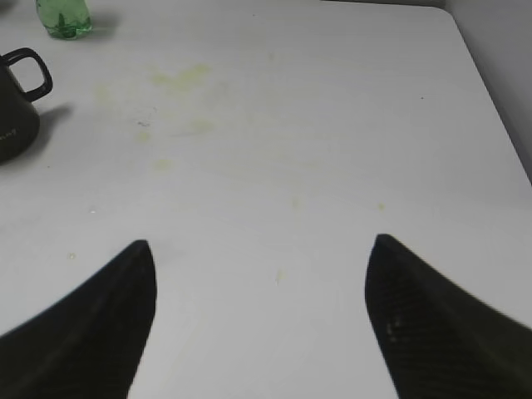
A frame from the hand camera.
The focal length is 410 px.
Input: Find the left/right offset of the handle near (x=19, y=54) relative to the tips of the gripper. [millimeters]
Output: 224 to the left
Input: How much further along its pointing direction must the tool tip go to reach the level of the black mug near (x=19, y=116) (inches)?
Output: 11.4
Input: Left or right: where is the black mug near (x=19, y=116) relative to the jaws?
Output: left
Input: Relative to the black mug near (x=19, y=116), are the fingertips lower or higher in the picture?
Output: lower
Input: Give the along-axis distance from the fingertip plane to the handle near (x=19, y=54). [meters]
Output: 0.310
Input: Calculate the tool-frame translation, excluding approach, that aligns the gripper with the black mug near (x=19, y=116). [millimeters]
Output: 226 to the left; 30 down
